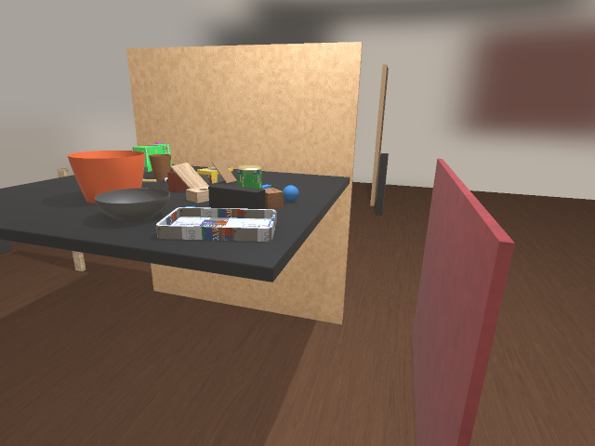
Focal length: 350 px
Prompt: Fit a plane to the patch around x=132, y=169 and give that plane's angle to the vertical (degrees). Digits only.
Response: 11

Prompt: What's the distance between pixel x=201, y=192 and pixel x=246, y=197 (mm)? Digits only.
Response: 204

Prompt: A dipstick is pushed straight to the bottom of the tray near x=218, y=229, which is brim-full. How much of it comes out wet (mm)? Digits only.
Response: 24

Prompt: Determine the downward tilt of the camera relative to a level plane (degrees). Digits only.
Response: 18

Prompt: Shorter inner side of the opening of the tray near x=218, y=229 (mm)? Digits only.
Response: 143

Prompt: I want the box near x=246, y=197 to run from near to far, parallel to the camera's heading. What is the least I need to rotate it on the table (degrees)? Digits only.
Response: 67

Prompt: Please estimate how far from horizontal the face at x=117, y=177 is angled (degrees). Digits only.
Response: 78

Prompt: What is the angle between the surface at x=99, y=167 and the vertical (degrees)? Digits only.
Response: 9

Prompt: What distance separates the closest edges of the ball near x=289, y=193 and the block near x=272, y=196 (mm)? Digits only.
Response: 30

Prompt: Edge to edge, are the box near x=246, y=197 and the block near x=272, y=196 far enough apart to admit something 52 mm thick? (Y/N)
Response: N

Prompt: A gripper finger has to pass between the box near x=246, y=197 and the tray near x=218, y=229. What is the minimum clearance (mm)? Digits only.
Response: 34

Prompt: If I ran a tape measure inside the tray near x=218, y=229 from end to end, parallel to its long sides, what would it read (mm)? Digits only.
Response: 244

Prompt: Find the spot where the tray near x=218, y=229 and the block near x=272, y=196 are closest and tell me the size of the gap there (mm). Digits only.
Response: 104

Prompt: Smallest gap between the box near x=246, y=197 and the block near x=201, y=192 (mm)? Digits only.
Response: 70

